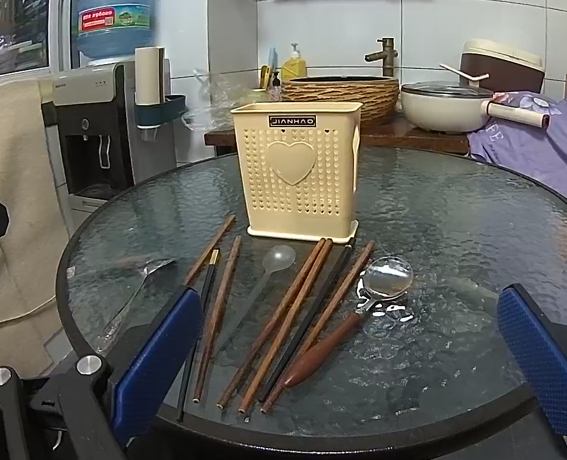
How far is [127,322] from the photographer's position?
0.313 metres

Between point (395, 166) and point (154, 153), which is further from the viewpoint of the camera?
point (154, 153)

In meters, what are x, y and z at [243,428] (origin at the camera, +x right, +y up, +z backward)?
(-0.031, -0.128, -0.210)

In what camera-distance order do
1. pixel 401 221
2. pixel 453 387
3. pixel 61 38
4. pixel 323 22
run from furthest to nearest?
1. pixel 323 22
2. pixel 61 38
3. pixel 401 221
4. pixel 453 387

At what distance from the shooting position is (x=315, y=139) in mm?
386

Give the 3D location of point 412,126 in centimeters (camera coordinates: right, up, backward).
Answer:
(39.1, 31.5, -103.8)

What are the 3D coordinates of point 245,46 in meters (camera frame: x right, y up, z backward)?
(-0.170, 0.702, -1.298)

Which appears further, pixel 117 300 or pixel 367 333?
pixel 117 300

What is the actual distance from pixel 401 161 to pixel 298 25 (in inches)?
35.83

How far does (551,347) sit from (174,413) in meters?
0.225

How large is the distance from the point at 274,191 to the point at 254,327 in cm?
18.0

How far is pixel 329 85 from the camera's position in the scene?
96.7cm

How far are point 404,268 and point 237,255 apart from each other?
0.188m

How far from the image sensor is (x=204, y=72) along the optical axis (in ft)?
3.576

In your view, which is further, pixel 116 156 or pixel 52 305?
pixel 52 305

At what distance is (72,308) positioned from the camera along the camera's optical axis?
13.08 inches

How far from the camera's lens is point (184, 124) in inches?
47.41

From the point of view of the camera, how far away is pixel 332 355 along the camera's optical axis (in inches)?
10.58

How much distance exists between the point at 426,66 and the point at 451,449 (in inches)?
53.21

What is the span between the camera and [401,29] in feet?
3.882

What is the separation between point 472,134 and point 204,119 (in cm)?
80.5

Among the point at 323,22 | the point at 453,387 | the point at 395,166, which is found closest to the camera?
the point at 453,387

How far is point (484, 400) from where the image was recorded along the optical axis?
0.202 metres
